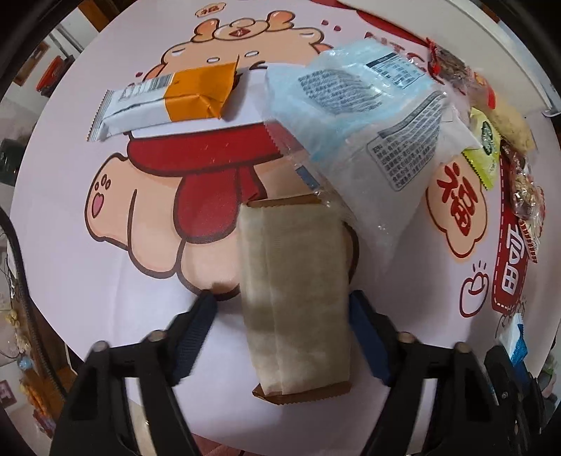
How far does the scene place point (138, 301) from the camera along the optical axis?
0.121 meters

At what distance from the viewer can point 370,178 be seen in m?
0.083

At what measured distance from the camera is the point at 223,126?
12.3 cm

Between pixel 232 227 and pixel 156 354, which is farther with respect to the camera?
pixel 232 227

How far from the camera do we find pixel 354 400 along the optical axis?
117 mm

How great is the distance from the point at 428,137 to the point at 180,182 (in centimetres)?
15.0

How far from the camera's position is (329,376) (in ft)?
0.342

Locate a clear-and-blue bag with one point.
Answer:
(361,133)

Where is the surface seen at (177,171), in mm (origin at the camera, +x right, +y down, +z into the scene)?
(-65, -42, 123)

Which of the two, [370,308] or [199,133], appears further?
[199,133]

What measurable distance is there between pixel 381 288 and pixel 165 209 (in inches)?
5.64

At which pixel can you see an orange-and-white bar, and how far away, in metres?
(164,105), 0.106 metres

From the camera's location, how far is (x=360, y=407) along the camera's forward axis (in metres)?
0.117

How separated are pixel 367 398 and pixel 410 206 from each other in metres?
0.136

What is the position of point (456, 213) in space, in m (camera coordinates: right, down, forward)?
(0.133, -0.018, 0.121)

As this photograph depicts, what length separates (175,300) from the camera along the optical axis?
0.121 metres

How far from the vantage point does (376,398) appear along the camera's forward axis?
0.117 meters

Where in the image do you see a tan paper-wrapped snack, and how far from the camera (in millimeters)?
(296, 298), 104 millimeters

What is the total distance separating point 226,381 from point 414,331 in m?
0.133

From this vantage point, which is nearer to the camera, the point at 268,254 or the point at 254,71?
the point at 268,254
